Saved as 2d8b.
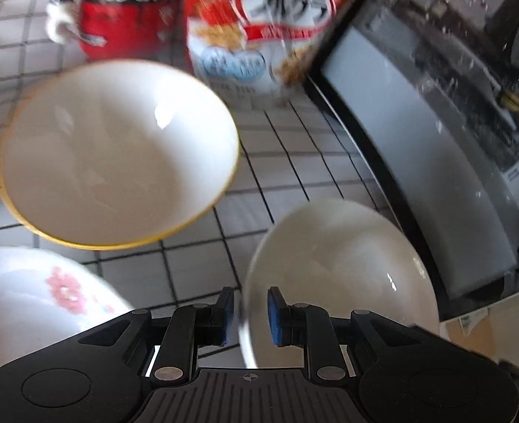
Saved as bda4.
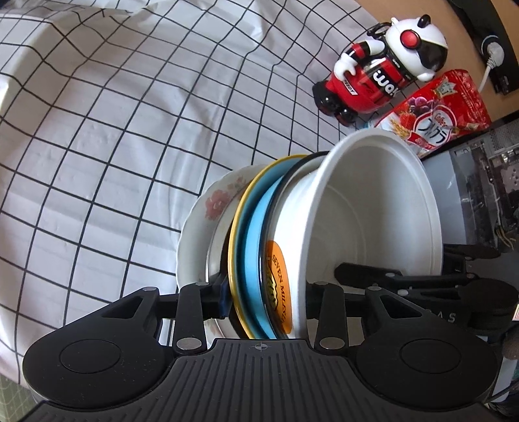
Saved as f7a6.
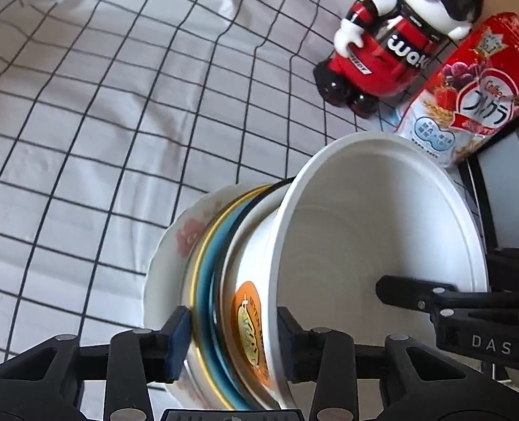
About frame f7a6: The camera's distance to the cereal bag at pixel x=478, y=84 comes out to 33.2 cm.
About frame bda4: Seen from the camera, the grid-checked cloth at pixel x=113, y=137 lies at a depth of 19.7 cm.
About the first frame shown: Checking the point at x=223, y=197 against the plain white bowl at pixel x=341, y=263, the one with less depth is the plain white bowl at pixel x=341, y=263.
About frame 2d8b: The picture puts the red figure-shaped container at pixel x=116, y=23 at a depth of 16.9 cm.
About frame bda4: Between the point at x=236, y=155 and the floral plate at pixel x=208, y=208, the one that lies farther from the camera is the point at x=236, y=155.
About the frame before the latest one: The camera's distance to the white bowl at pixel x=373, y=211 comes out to 16.8 cm.
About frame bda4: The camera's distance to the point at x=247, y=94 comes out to 29.7 cm.
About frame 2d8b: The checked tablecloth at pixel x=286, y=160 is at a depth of 28.8 cm.
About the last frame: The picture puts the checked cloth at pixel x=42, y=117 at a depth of 24.6 cm.
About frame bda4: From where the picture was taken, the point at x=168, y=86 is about 23.9 cm away.
